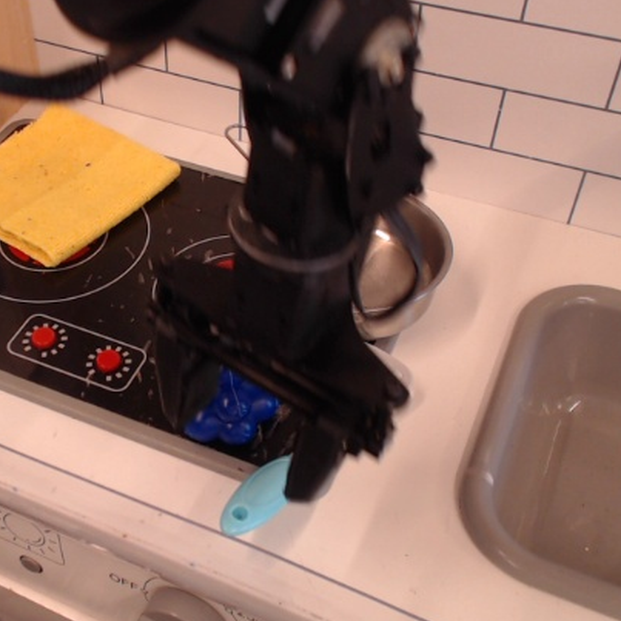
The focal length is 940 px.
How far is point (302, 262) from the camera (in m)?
0.277
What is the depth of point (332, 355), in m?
0.313
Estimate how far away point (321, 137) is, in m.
0.264
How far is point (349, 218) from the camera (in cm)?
27.1
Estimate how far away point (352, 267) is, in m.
0.318
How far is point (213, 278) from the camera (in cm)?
33.6
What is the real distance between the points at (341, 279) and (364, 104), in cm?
8.7
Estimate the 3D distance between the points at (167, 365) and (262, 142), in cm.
10.9
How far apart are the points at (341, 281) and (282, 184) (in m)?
0.056
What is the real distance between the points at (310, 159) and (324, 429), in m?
0.099
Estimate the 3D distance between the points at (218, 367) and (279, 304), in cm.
8.0
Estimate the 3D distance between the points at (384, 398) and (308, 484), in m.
0.053
